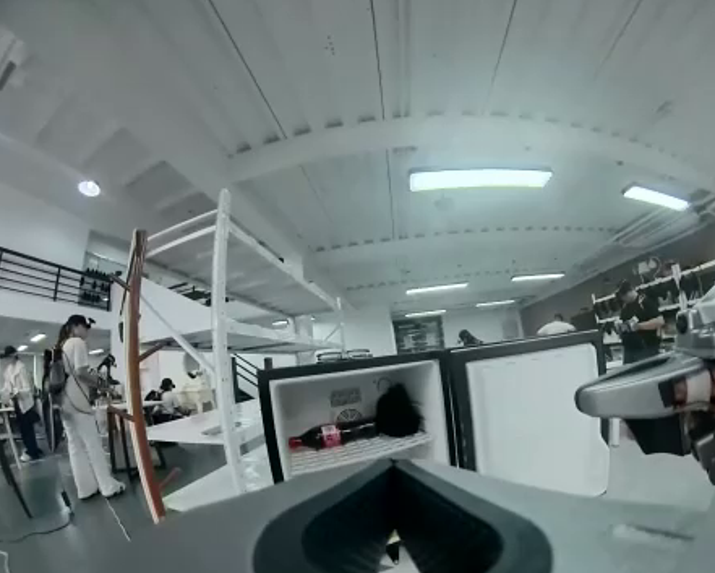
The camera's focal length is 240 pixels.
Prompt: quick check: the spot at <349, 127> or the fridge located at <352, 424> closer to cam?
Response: the fridge located at <352, 424>

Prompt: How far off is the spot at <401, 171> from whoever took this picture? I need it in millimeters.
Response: 2189 millimeters

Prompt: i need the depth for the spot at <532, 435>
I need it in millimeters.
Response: 404 millimeters

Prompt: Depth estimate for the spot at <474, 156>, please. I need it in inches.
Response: 77.0 inches

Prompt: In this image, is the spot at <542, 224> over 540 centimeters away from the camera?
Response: no

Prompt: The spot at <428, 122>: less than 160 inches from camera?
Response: yes

